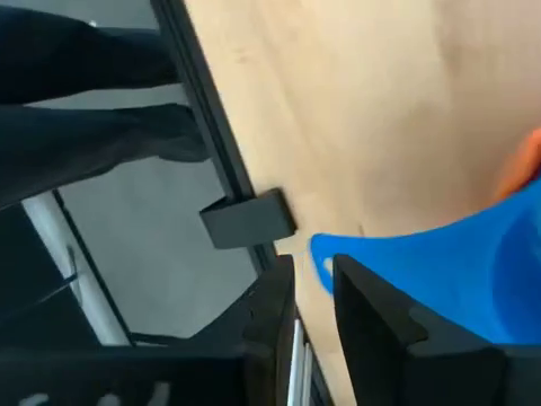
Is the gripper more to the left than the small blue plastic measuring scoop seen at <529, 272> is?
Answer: Yes
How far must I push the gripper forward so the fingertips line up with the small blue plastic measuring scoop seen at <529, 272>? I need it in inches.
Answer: About 0.7 inches
